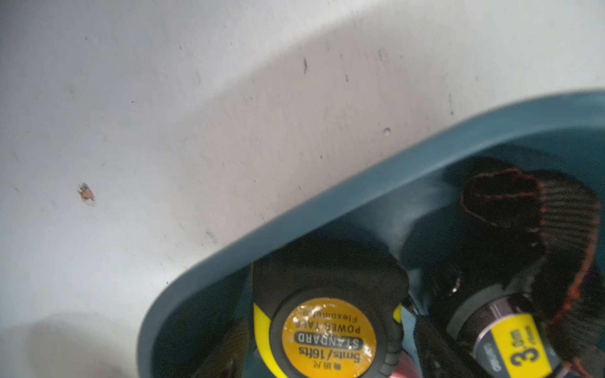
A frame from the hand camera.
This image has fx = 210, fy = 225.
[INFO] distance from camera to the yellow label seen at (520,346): 8.5 cm
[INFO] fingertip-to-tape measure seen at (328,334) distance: 1.5 cm
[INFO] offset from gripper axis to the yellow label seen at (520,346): Right by 8.2 cm, down by 0.0 cm
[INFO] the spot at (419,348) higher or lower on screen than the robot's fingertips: Lower
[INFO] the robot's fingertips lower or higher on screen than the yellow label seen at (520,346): Higher
